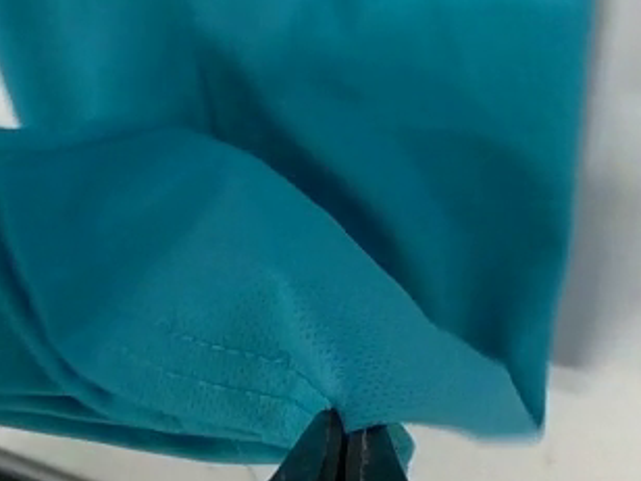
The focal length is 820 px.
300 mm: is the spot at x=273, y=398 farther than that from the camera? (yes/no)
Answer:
no
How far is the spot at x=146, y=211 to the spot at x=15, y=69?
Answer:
about 118 mm
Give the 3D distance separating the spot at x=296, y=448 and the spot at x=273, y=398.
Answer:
about 41 mm
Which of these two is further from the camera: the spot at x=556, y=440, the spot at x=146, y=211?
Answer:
the spot at x=556, y=440
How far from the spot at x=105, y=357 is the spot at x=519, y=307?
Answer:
about 119 mm
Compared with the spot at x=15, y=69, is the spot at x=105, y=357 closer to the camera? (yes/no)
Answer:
yes
